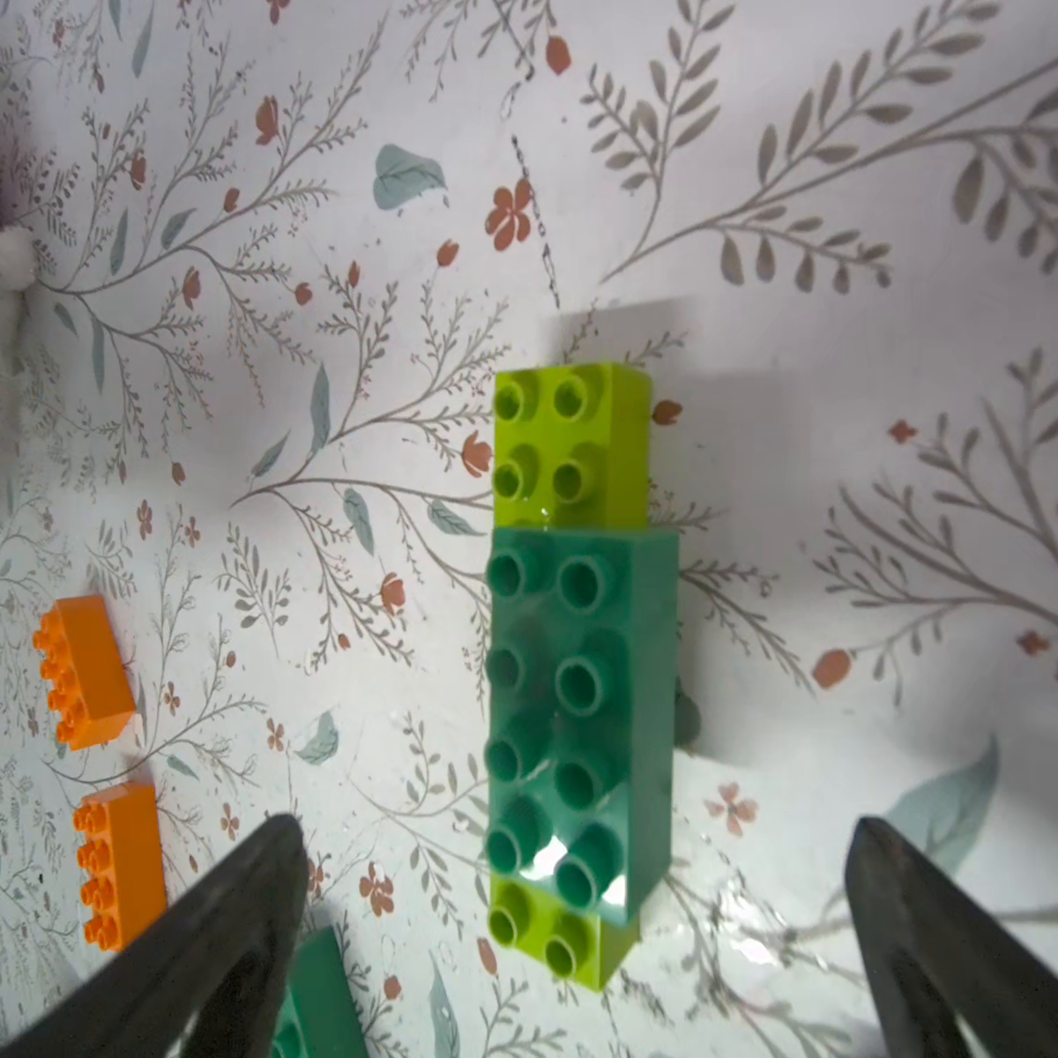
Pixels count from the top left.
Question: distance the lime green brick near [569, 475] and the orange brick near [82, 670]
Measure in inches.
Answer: 11.8

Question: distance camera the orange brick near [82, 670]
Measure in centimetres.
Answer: 28.7

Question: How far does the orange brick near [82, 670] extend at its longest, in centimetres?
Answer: 7.0

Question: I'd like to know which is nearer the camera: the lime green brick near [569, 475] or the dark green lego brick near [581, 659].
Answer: dark green lego brick

